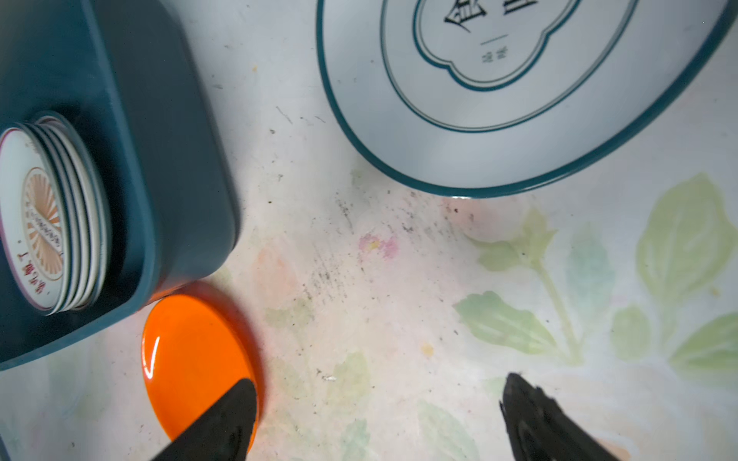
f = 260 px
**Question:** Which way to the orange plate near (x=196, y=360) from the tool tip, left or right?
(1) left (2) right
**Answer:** 1

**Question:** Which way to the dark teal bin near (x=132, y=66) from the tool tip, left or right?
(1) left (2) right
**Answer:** 1

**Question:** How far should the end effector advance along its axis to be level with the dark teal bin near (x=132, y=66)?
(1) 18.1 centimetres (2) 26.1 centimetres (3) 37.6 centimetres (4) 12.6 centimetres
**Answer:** 4

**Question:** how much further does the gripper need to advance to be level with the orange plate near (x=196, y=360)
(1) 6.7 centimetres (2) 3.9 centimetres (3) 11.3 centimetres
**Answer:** 3

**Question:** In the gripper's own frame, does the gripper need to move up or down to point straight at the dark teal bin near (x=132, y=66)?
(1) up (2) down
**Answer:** 1

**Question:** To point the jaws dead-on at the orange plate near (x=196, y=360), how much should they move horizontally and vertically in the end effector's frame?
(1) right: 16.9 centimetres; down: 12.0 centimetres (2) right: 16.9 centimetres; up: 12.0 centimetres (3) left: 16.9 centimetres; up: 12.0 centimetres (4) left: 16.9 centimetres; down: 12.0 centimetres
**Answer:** 4

